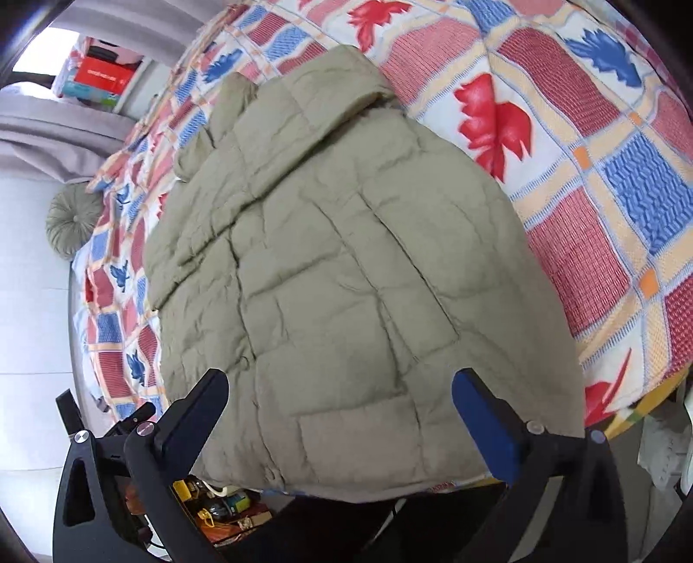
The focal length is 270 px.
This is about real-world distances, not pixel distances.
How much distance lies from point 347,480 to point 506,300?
17.9cm

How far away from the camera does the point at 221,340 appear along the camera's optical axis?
0.287 m

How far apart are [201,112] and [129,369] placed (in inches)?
28.23

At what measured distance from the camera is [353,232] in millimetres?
222

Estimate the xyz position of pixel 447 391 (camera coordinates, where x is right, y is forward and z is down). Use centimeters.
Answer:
(7.2, 16.0, 6.3)

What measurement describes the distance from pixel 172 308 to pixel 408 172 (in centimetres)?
40.8

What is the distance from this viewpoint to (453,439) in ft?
0.481

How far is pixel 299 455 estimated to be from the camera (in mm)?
201

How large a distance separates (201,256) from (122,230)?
57.9cm

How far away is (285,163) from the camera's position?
0.255 meters

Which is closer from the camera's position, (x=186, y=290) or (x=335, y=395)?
(x=335, y=395)

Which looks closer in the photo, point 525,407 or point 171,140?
point 525,407

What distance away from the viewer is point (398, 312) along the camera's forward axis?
19.0cm

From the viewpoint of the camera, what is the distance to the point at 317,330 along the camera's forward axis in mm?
224

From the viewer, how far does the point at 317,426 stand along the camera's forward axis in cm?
20.1

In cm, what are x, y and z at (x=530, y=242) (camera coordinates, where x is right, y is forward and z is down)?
(14.8, 16.5, -4.2)

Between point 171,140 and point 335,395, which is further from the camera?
point 171,140
